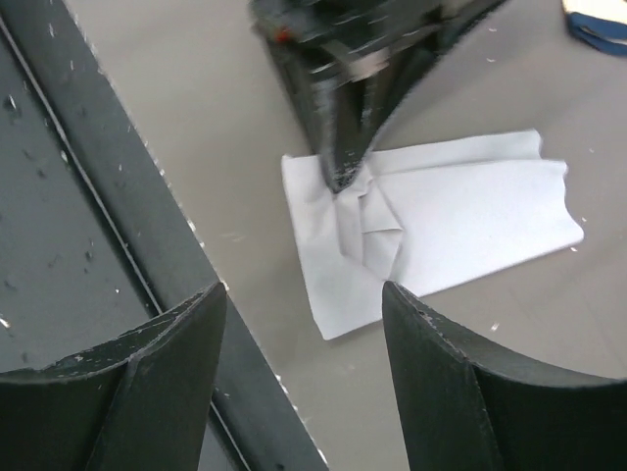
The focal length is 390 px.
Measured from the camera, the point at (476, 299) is 8.9in away.
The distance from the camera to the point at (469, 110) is 9.4in.
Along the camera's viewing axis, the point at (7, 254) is 7.6in out.
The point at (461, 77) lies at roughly 9.4in from the camera.
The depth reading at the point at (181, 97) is 8.6in.
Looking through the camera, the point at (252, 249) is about 8.4in away.
